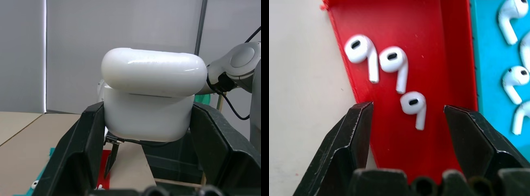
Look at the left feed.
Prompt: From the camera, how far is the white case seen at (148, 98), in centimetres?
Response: Somewhere near 8.6 centimetres.

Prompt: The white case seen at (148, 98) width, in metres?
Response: About 0.050 metres across.

